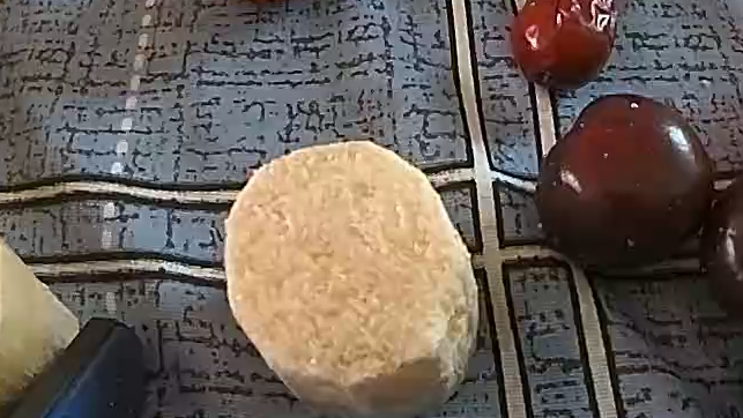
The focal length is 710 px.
### Relative to the dark purple fruit @ 625,187, is steering to the left a move away from or toward it?
Away from

### If the photo were mistakenly rotated 180 degrees and then flipped top-to-bottom, which side of centre would the dark purple fruit @ 625,187 be on, right or left?
Left

